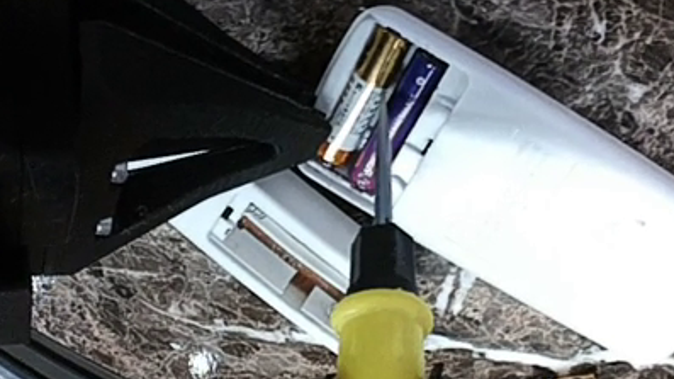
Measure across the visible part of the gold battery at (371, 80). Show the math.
Actual size ~ 4.1 cm
Edge pixels: (333, 164), (393, 32)
Apparent size = sqrt((393 - 333)**2 + (164 - 32)**2) = 145 px
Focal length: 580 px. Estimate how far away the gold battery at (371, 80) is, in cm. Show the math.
Distance = focal length * actual size / apparent size = 580 * 4.1 / 145 = 16.4 cm
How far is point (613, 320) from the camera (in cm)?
15.1
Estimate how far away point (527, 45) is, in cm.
15.3
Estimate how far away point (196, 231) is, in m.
0.17
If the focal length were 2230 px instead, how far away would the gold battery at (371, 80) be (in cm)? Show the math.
Distance = focal length * actual size / apparent size = 2230 * 4.1 / 145 = 63.1 cm
